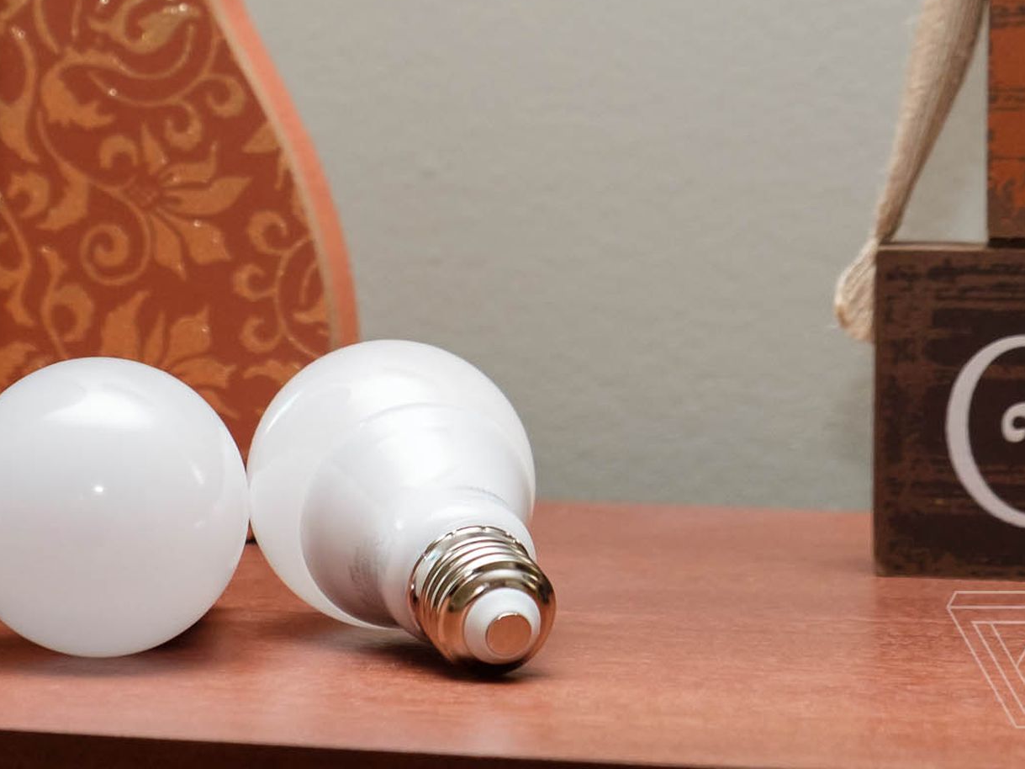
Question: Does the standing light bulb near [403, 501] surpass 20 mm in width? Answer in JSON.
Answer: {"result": true}

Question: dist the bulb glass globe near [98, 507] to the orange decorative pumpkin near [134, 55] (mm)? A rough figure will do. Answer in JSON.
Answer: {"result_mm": 190}

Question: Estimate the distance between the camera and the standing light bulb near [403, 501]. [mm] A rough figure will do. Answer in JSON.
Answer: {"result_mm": 634}

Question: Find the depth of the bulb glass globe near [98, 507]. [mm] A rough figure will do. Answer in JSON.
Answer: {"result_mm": 622}

